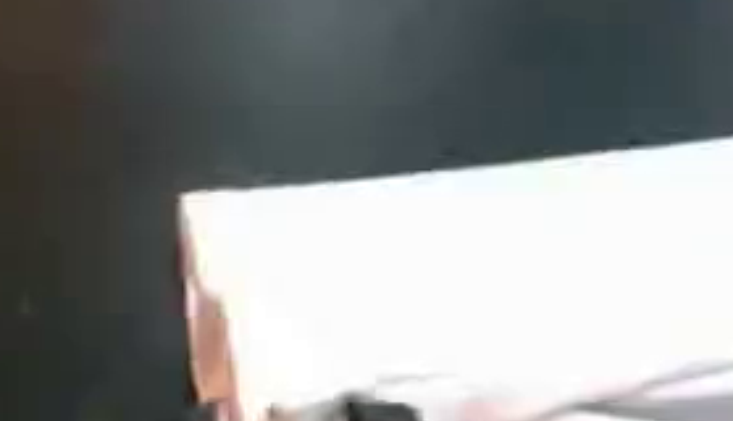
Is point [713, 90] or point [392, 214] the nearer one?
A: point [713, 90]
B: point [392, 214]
B: point [392, 214]
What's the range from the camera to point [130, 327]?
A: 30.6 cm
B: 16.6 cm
A: 30.6 cm
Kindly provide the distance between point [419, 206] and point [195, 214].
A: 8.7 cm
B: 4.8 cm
A: 8.7 cm
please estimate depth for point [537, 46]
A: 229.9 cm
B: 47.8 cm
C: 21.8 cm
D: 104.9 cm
B: 47.8 cm
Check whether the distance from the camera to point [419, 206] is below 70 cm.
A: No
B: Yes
B: Yes
